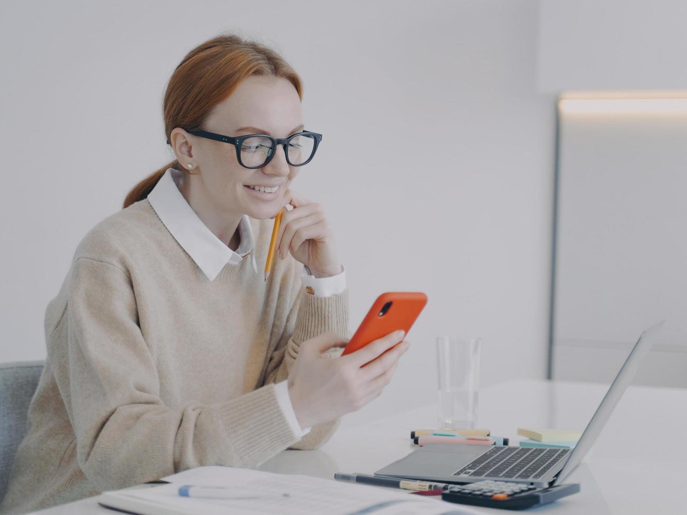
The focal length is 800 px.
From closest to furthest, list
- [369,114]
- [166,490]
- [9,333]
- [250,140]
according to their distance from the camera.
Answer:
1. [166,490]
2. [250,140]
3. [9,333]
4. [369,114]

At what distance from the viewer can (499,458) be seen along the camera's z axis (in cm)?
114

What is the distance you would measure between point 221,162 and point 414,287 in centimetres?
256

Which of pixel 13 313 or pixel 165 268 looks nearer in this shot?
pixel 165 268

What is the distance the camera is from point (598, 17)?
3.39m

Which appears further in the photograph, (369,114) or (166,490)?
(369,114)

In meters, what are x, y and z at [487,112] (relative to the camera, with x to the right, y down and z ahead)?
(0.71, -0.71, 3.95)

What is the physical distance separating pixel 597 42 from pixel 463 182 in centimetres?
90

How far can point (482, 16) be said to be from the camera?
393 cm

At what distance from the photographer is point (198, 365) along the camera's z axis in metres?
1.38

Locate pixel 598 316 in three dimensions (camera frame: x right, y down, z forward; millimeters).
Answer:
(1211, 281, 3815)

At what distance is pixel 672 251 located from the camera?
367 cm

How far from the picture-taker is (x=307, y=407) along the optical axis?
1.07 meters

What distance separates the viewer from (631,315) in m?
3.75

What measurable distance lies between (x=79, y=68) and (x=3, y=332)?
2.55 ft

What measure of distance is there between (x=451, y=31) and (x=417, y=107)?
43 centimetres

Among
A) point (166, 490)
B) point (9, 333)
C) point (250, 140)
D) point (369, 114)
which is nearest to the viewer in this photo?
point (166, 490)

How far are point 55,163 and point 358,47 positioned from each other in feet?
5.56

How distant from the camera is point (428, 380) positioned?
3862mm

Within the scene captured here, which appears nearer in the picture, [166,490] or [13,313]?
[166,490]

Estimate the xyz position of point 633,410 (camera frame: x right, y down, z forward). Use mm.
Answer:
(617, 326, 1710)

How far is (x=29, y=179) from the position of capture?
2206 millimetres

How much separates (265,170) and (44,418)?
55cm
